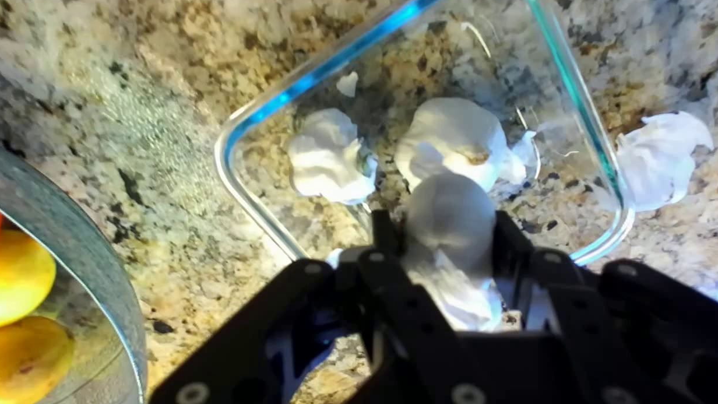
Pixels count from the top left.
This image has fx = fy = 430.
The larger clove at column 448, row 130 lies at roughly 0.21 metres from the camera.
The knobbly clove at column 328, row 160 sits 0.22 metres from the camera.
The depth of the surface at column 193, row 323 minus the depth of the surface at column 374, row 291 comes out to 0.24 metres.
